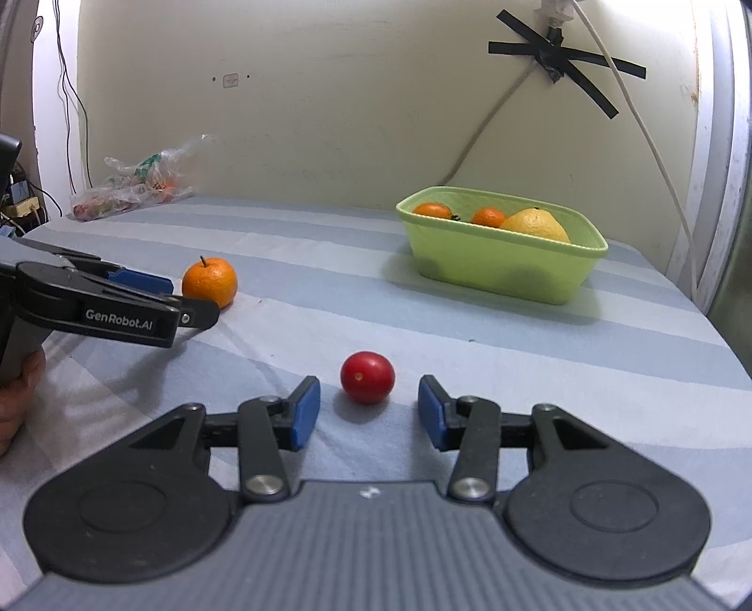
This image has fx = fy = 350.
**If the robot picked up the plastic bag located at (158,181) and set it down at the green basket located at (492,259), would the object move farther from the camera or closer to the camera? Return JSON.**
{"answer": "closer"}

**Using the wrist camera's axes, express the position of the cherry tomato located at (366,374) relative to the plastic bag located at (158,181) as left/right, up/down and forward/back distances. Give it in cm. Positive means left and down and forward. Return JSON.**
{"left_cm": -41.0, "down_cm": 26.7, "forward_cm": -40.7}

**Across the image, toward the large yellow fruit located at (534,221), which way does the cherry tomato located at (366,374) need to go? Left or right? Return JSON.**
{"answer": "right"}

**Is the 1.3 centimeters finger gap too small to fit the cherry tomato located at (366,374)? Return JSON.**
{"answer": true}

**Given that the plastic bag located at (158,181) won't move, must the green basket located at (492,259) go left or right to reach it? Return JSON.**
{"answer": "left"}

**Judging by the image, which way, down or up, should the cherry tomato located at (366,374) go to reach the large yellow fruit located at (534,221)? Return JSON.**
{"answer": "up"}

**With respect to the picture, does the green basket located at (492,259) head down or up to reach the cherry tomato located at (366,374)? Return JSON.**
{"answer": "down"}

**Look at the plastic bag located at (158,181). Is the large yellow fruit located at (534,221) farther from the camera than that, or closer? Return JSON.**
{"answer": "closer"}

